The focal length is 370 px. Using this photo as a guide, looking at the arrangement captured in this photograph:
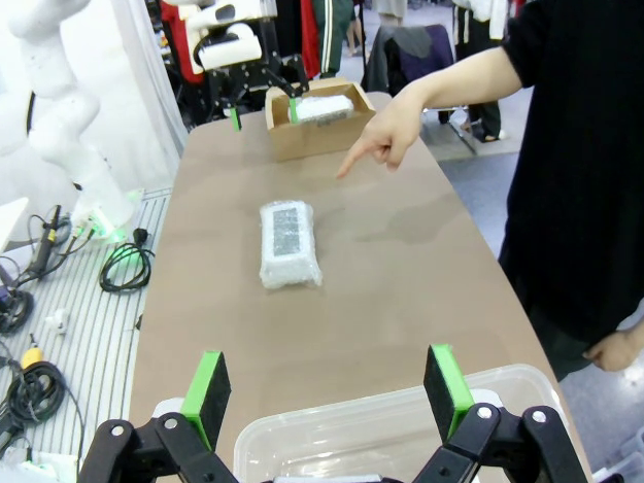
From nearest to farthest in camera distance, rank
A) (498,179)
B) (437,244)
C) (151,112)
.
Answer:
1. (437,244)
2. (151,112)
3. (498,179)

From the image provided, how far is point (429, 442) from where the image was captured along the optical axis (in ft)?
1.28

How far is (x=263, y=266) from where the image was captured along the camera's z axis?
1.831 feet

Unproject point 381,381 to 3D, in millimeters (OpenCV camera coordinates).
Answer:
(77, 180, 457)

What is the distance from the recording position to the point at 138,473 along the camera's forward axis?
0.277 ft

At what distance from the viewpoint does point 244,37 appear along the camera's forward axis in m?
0.42

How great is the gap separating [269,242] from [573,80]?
0.53 meters

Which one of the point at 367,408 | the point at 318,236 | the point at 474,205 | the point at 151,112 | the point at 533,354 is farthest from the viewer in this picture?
the point at 474,205

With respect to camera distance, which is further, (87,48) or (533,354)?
(87,48)

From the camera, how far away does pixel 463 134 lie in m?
2.52

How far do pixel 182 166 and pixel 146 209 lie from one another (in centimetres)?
21.5

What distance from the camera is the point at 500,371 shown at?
1.119 ft

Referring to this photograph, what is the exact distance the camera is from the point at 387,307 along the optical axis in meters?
0.54

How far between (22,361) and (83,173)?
1.651ft

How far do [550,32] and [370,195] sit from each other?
1.487 ft

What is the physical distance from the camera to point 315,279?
55.5cm

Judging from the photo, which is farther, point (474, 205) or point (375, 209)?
point (474, 205)

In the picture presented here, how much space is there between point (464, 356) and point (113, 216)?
917mm

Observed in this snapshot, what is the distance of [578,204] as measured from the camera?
0.48 metres

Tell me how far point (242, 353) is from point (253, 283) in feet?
0.42

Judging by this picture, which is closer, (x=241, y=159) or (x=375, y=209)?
(x=375, y=209)

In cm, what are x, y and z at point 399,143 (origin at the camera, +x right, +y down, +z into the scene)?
(11.7, -14.8, 54.9)

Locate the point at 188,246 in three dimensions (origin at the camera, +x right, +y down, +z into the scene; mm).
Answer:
(-254, 9, 685)
